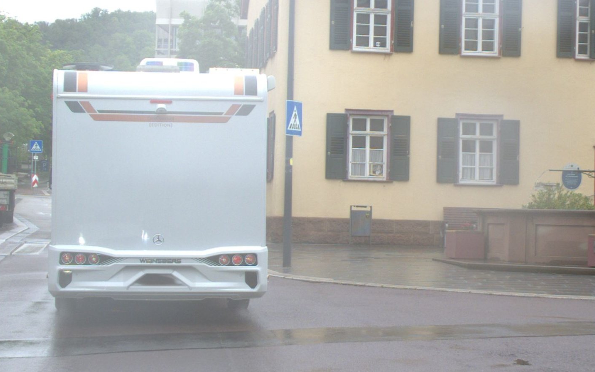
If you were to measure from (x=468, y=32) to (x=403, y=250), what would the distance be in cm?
539

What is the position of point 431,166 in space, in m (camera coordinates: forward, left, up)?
(34.36, -3.18, 0.45)

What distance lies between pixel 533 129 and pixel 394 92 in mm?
3482

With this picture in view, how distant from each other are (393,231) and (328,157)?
2.32 metres

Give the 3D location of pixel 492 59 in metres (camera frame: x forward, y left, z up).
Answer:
(34.61, -4.66, 3.01)

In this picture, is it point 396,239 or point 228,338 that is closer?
point 228,338

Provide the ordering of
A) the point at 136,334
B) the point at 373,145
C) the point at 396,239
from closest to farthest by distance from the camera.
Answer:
the point at 136,334, the point at 396,239, the point at 373,145

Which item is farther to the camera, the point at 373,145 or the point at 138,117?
the point at 373,145

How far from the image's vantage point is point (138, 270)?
14.4 meters

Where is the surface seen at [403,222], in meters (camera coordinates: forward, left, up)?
(34.16, -2.50, -0.86)

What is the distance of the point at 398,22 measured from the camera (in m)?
34.5

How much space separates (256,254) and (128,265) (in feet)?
4.21

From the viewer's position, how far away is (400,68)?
34.4 m

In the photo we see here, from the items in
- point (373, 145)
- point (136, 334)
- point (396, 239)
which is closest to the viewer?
point (136, 334)

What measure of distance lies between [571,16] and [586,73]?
1389 mm

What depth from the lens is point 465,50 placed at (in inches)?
1358

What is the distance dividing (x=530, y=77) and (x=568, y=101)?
42.7 inches

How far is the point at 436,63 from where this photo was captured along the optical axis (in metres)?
34.5

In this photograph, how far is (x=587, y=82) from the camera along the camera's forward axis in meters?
34.8

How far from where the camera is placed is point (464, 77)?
34544 millimetres

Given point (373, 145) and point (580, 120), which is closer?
point (580, 120)

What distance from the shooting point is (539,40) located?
1368 inches

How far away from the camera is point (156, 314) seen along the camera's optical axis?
47.2 ft
